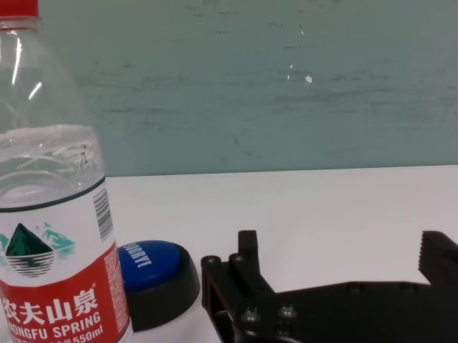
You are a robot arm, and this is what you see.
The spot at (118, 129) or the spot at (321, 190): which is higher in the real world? the spot at (118, 129)
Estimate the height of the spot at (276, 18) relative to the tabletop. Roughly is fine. 21 centimeters
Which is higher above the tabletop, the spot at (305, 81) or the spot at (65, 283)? the spot at (305, 81)
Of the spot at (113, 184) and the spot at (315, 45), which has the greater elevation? the spot at (315, 45)
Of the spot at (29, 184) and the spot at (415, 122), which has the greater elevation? the spot at (29, 184)
